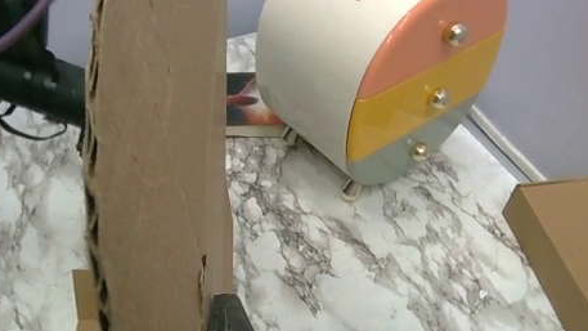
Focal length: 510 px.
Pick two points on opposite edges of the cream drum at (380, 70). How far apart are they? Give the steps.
Actual size ≈ 27.3 cm
Edge pixels: (258, 25), (471, 104)
Size in the image = √((471 − 258)² + (104 − 25)²) = 227 px
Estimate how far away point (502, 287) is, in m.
0.555
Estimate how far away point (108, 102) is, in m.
0.064
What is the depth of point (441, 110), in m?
0.580
